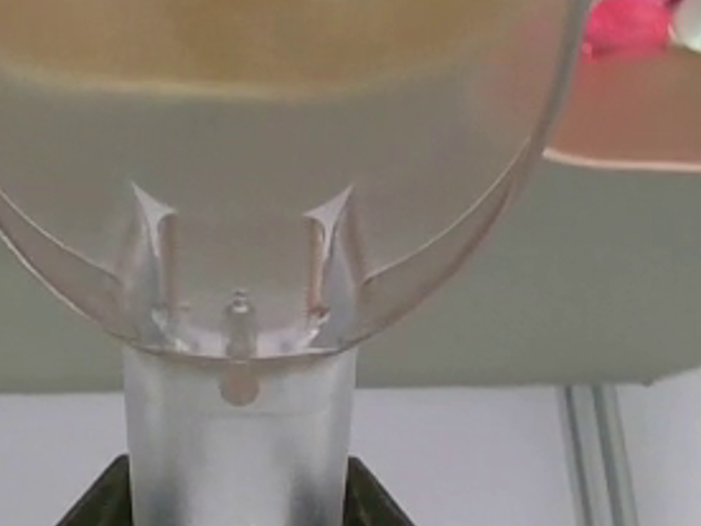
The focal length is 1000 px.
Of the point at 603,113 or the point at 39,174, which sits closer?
the point at 39,174

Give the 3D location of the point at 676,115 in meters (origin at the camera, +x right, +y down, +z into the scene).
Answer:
(0.062, -0.028, 0.199)

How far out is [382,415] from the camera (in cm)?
67.0

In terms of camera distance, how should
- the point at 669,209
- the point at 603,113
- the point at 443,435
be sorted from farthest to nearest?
the point at 443,435 > the point at 669,209 > the point at 603,113

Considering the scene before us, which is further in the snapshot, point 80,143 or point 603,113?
point 603,113

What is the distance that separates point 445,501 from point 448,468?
23 mm

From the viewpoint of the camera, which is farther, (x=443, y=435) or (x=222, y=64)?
(x=443, y=435)

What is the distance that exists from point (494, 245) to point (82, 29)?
284mm

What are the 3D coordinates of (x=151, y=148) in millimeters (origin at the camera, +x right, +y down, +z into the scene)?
(-21, -12, 104)

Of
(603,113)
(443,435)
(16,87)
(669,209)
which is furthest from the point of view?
(443,435)

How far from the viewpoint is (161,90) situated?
0.10 m

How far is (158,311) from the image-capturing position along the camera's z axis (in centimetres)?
10.5

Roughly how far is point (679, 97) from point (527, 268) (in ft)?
0.69

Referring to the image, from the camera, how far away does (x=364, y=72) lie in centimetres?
10.8

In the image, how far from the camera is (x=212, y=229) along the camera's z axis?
106 mm

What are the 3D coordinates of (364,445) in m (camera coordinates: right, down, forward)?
(0.009, 0.122, 0.657)

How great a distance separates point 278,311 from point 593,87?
10.8 centimetres

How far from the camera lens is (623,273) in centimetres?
43.1

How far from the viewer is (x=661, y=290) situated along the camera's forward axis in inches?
18.37

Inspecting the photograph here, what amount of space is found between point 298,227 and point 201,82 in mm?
18

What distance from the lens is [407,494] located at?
66.2cm

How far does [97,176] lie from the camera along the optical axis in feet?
0.34

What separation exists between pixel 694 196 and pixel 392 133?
26.6cm
